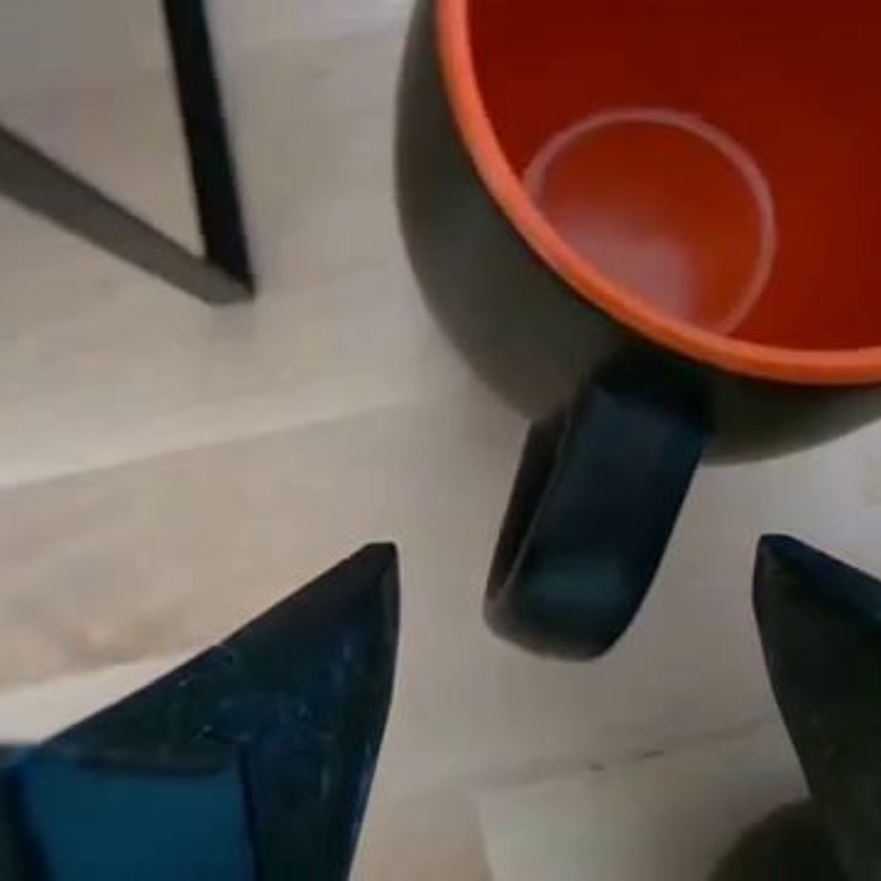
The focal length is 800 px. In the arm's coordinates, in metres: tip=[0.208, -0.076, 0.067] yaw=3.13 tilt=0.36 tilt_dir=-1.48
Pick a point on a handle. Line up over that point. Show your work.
Handle: at (613, 453)
Going straight down, the gripper lands at: (582, 576)
Offset right in the image ≈ 0.004 m
Offset up in the image ≈ 0.017 m
Image right, in the arm's axes = (cos(yaw), sin(yaw)) = (cos(3.13), sin(3.13)) = (-1.000, 0.012)
Image up, in the arm's axes = (-sin(yaw), cos(yaw)) = (-0.012, -1.000)
Move = offset right · image right + offset up · image up = 0.004 · (-1.000, 0.012) + 0.017 · (-0.012, -1.000) = (-0.004, -0.017) m
New position = tip + move = (0.208, -0.076) + (-0.004, -0.017) = (0.204, -0.093) m
Length of the move = √((-0.004)² + (-0.017)²) = 0.017 m
Lined up before the move (within 0.02 m)? 0.017 < 0.02, so yes
